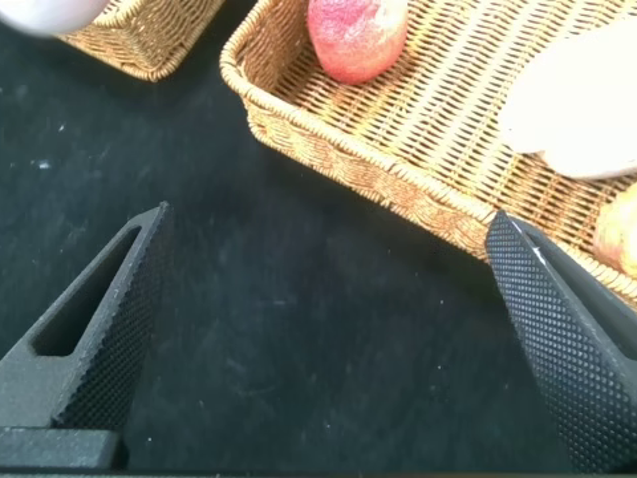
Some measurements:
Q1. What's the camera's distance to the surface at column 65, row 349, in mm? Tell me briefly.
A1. The camera is 83 mm from the surface at column 65, row 349.

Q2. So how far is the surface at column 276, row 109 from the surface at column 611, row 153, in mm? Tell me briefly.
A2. About 182 mm, straight-line.

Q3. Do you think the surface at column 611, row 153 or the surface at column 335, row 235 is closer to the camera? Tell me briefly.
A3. Pretty sure it's the surface at column 611, row 153.

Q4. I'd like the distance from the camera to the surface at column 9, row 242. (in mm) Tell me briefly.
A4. The camera is 328 mm from the surface at column 9, row 242.

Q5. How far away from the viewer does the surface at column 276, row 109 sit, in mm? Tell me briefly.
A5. I'd say 254 mm.

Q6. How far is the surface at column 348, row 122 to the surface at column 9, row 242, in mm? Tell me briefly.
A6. I get 280 mm.

